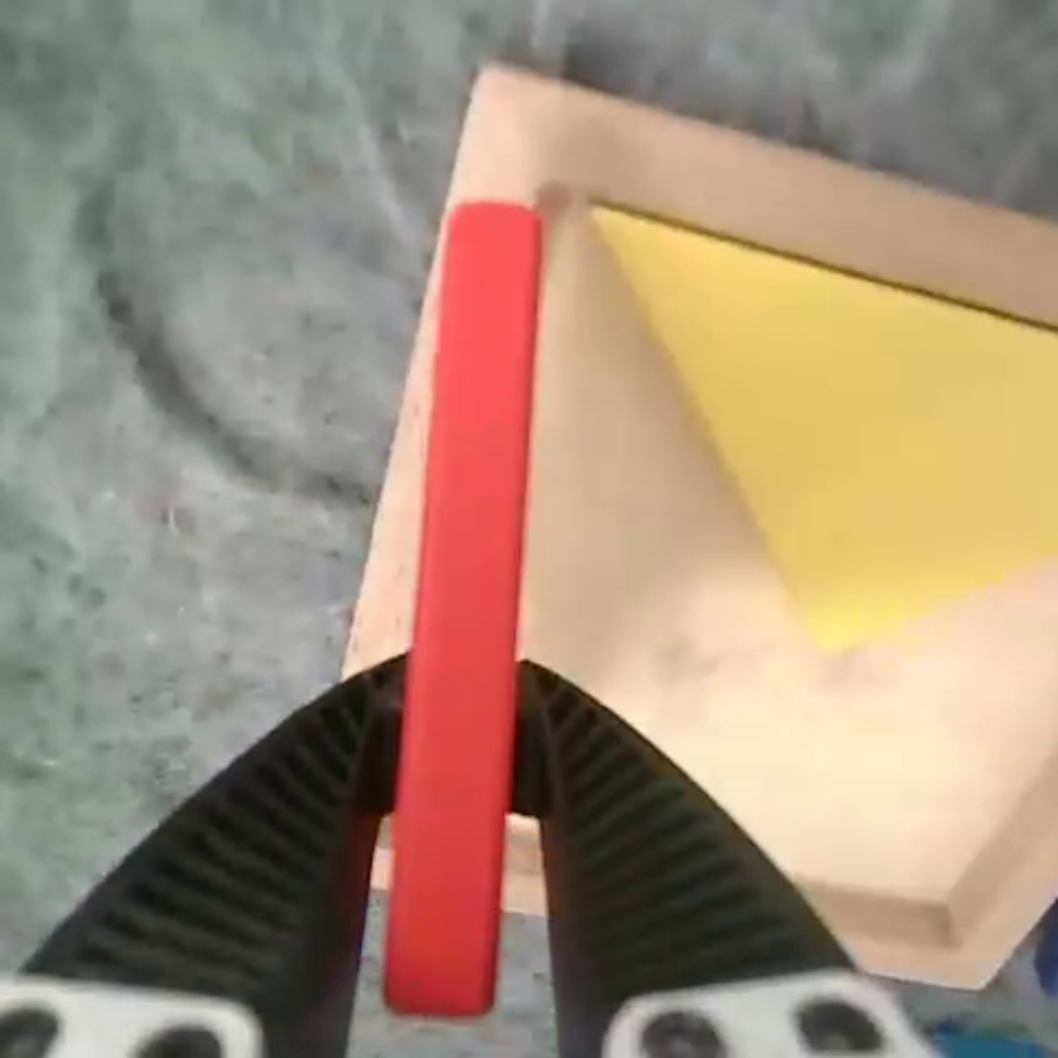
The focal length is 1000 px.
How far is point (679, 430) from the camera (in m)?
0.13
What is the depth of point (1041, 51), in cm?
11.0
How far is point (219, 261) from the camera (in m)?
0.12
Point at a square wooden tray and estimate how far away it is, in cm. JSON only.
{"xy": [843, 210], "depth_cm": 11.1}
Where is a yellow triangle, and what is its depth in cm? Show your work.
Pixel: (887, 441)
Edges: (826, 647), (922, 296)
Apparent span = √((922 − 826)² + (647 − 296)²) = 364 px
True span ≈ 4.8 cm
Distance = focal length × true span ÷ apparent span = 1000 × 4.8 ÷ 364 = 13.2 cm
